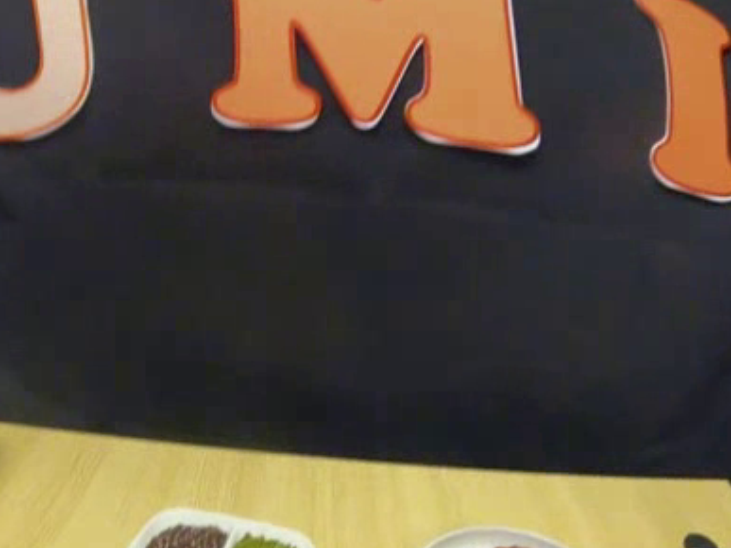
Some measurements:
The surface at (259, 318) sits 72 cm from the camera.
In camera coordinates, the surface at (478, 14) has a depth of 63 cm.
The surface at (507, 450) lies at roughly 77 cm from the camera.
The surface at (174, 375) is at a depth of 75 cm.
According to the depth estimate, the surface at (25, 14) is 61 cm from the camera.
